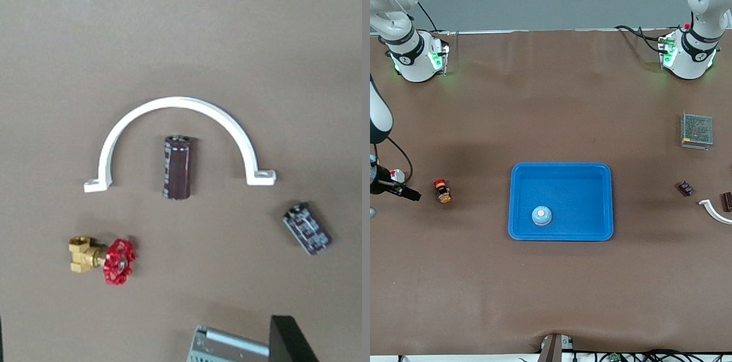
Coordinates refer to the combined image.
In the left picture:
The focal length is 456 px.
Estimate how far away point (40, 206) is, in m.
0.529
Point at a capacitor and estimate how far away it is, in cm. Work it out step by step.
Position in the image: (177, 166)
Endpoints: (177, 199), (179, 135)
Size in pixels = sqrt((179 - 177)^2 + (199 - 135)^2) = 64 px
Physical size ≈ 6.6 cm
Distance from the camera = focal length * physical size / size in pixels = 456 * 6.6 / 64 = 47.0 cm
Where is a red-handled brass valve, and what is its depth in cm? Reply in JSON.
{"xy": [108, 258], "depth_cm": 48.4}
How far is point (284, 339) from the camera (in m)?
0.132
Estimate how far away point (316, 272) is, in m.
0.489
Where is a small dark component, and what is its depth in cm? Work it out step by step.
Position in the image: (306, 228)
Endpoints: (291, 206), (320, 250)
Size in pixels = sqrt((320 - 291)^2 + (250 - 206)^2) = 53 px
Physical size ≈ 5.1 cm
Distance from the camera = focal length * physical size / size in pixels = 456 * 5.1 / 53 = 43.9 cm
